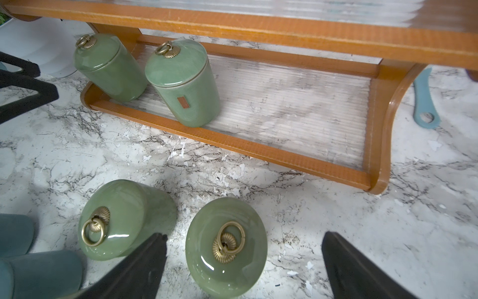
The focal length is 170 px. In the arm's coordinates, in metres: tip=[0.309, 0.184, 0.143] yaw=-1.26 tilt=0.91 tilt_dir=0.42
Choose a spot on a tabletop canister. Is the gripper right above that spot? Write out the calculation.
Tabletop canister: at (226, 258)
Spot straight below the gripper: (248, 240)
Error right in the image: about -0.018 m
Error up in the image: about -0.012 m
Image right, in the arm's axes = (cos(yaw), sin(yaw)) = (cos(-1.26), sin(-1.26)) = (0.306, -0.952)
Image up, in the arm's axes = (-sin(yaw), cos(yaw)) = (0.952, 0.306)
Move = error right * image right + error up * image up = -0.018 * (0.306, -0.952) + (-0.012) * (0.952, 0.306) = (-0.017, 0.013) m
Goal = tip + move = (0.309, 0.184) + (-0.017, 0.013) = (0.292, 0.197) m
Distance to move = sqrt((-0.017)^2 + 0.013^2) = 0.021 m
Lined up (within 0.02 m)? 0.021 >= 0.02, so no
